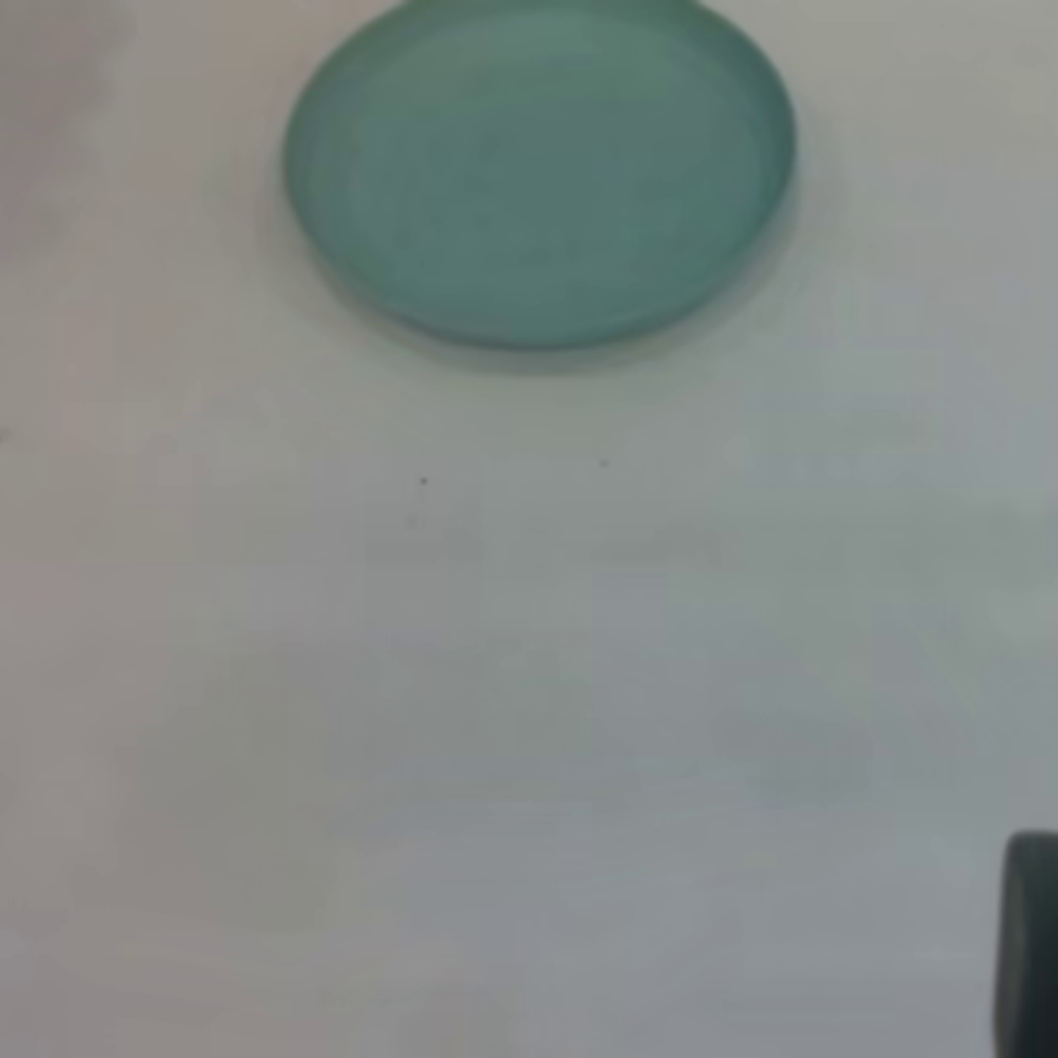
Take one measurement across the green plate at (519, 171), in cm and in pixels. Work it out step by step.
True span ≈ 20.5 cm
Edges: (287, 173), (789, 173)
Apparent span = 789 - 287 = 502 px
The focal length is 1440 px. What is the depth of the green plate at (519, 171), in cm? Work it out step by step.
Distance from the camera = focal length * true span / apparent span = 1440 * 20.5 / 502 = 58.8 cm
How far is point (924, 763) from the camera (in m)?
0.48
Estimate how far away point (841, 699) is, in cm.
48.8
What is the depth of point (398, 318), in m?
0.56
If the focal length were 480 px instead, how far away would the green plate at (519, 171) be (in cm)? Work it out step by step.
Distance from the camera = focal length * true span / apparent span = 480 * 20.5 / 502 = 19.6 cm
